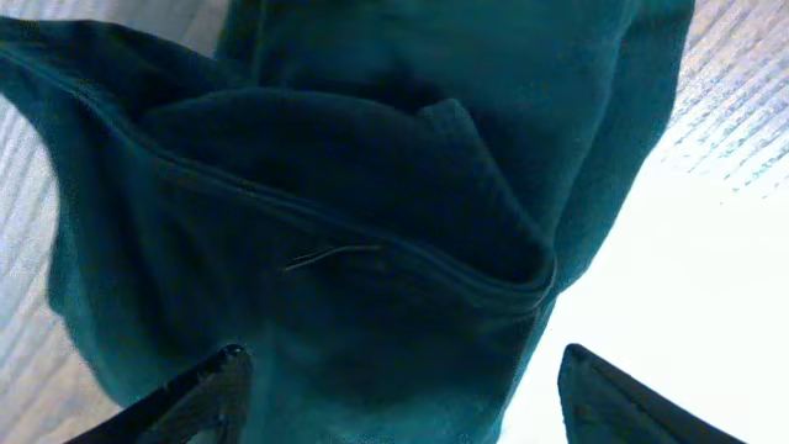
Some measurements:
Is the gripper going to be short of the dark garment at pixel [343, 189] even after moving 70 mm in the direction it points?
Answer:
No
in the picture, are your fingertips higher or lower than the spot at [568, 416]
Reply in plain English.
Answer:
In the picture, the fingertips appear higher than the spot at [568, 416].
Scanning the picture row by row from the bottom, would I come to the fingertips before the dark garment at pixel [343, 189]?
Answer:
Yes.
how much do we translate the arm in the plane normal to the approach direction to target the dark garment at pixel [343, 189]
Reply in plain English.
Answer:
I'd say 13 mm left and 33 mm up.
